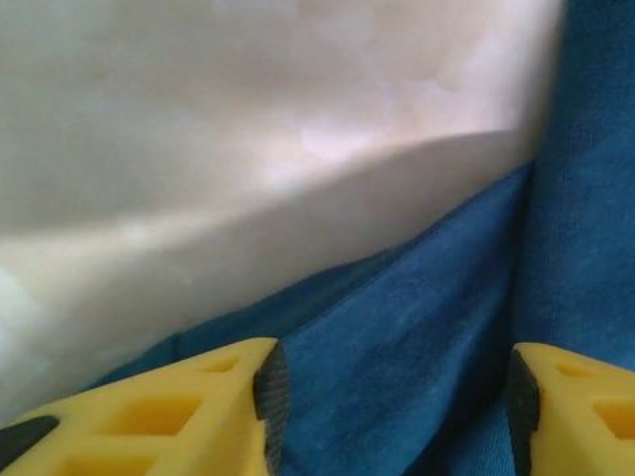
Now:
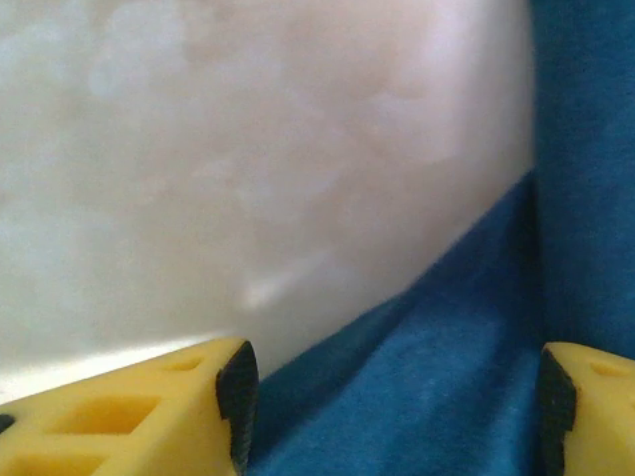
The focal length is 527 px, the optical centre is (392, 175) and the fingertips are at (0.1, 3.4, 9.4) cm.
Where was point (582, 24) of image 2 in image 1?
[604, 69]
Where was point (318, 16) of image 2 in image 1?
[404, 9]
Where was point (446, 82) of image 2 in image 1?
[476, 86]
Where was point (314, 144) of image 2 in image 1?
[370, 105]
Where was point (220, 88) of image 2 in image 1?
[315, 39]
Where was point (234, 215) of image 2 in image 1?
[293, 143]
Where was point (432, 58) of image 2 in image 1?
[472, 66]
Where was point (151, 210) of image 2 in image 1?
[228, 119]
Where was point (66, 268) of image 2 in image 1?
[140, 150]
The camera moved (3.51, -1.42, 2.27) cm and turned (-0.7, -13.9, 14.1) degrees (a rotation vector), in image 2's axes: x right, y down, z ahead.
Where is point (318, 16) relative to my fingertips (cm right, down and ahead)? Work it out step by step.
Match in image 1: (404, 9)
Lens distortion: small
Corrected for the turn = (404, 9) rotated by (0.7, 13.9, -14.1) degrees = (490, -16)
Shift in x = 490 - 318 = 172 px
Pixels from centre = 490 - 392 = 98 px
Depth = (focal length * move right - pixels from centre * move ahead) / shift = (527 * 3.51 - 98 * 2.27) / 172 = (1849.77 - 222.46) / 172 = 1627.31 / 172 = 9.5 cm
Right of the camera = (x - centre x) * depth / focal length = (318 - 392) * 9.5 / 527 = -1.3 cm
Down from the camera = (y - centre y) * depth / focal length = (16 - 175) * 9.5 / 527 = -2.9 cm
From the fingertips = (right, down, depth) - fingertips = (-1.3, -2.9, 9.5) - (0.1, 3.4, 9.4) = (-1.4, -6.3, 0.1) cm
Between the fingers? no
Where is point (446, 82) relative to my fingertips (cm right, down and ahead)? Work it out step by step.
Match in image 1: (476, 86)
Lens distortion: small
Corrected for the turn = (476, 86) rotated by (0.7, 13.9, -14.1) degrees = (586, 38)
Shift in x = 586 - 446 = 140 px
Pixels from centre = 586 - 392 = 194 px
Depth = (focal length * move right - pixels from centre * move ahead) / shift = (527 * 3.51 - 194 * 2.27) / 140 = (1849.77 - 440.38) / 140 = 1409.39 / 140 = 10.1 cm
Right of the camera = (x - centre x) * depth / focal length = (446 - 392) * 10.1 / 527 = 1.0 cm
Down from the camera = (y - centre y) * depth / focal length = (82 - 175) * 10.1 / 527 = -1.8 cm
From the fingertips = (right, down, depth) - fingertips = (1.0, -1.8, 10.1) - (0.1, 3.4, 9.4) = (0.9, -5.2, 0.7) cm
Between the fingers? no
